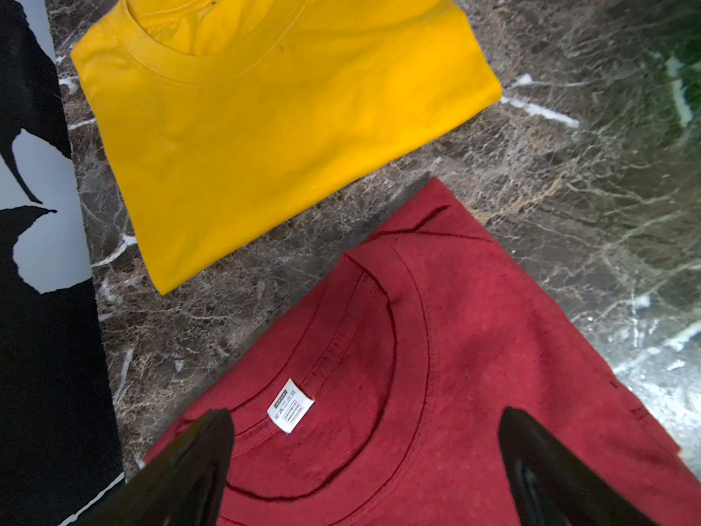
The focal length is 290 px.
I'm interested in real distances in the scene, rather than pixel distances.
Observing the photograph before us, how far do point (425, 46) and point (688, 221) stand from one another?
0.175m

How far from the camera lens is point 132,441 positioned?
23.4 cm

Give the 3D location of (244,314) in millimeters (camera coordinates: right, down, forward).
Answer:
(-75, 34, 215)

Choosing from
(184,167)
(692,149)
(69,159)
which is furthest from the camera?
(69,159)

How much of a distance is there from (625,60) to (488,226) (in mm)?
121

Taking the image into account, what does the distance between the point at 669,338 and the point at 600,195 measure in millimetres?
81

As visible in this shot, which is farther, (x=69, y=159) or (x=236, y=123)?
(x=69, y=159)

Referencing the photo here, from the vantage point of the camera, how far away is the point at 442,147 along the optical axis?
0.613 ft

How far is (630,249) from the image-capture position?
6.18 inches

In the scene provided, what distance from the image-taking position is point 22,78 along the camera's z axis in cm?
28.0

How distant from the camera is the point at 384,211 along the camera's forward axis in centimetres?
19.4

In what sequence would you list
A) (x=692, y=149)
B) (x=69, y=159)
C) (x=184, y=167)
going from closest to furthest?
(x=692, y=149), (x=184, y=167), (x=69, y=159)

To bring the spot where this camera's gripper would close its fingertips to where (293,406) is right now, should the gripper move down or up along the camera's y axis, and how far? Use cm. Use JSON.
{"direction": "down", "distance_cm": 3.6}

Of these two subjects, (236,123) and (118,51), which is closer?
(236,123)

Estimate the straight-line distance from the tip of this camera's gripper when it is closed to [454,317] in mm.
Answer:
92

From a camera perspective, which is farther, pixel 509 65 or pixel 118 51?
pixel 118 51

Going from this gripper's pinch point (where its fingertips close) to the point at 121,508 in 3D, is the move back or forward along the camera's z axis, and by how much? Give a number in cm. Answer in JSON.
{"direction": "back", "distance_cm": 3.5}

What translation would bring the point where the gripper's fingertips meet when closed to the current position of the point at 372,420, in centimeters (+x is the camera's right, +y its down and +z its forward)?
(0.8, 3.9, 8.1)

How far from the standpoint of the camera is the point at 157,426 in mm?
229

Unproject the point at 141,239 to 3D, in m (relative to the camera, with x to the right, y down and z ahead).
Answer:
(-0.151, -0.017, 0.223)

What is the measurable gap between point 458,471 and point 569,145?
0.189 meters

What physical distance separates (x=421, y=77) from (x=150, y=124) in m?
0.200

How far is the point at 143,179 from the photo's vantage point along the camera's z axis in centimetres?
22.4

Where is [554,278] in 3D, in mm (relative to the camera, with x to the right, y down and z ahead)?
(120, 8, 166)

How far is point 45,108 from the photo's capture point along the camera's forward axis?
285 millimetres

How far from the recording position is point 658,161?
15.6 cm

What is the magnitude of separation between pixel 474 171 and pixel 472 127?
1.07 inches
